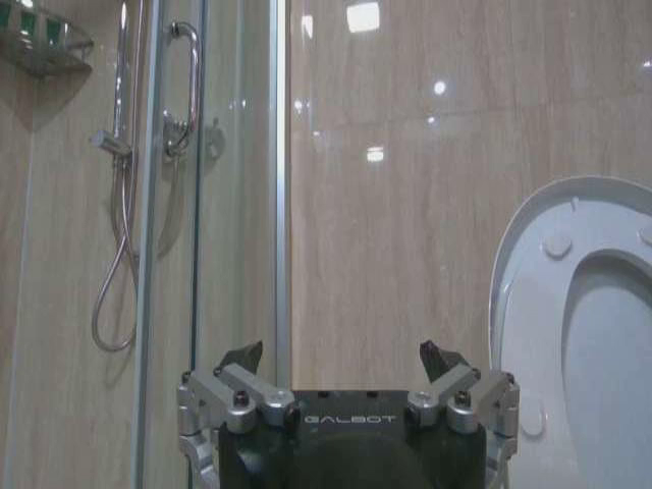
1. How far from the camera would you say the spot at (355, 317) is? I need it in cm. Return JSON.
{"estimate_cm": 81.9}
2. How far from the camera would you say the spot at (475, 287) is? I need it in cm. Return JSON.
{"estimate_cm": 77.6}
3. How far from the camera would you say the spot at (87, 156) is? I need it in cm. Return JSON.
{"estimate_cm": 97.6}
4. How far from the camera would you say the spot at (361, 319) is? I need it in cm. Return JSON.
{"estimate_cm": 81.6}
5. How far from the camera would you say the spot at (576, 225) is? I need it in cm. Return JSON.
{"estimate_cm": 52.5}
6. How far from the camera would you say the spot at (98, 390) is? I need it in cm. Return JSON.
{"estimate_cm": 91.0}
